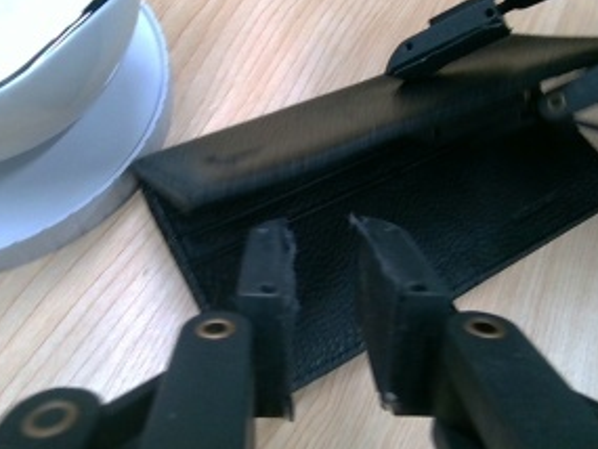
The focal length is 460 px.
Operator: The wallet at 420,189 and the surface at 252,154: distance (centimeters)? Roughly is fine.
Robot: Roughly 8 cm in a straight line.
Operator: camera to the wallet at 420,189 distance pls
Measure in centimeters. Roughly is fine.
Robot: 19 cm.
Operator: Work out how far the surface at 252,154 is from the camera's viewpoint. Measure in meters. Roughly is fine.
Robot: The camera is 0.15 m from the surface at 252,154.
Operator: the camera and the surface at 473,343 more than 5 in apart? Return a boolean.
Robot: False
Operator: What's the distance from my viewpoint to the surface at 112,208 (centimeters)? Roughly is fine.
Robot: The camera is 17 cm from the surface at 112,208.
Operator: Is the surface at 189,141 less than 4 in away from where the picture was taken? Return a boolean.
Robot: False
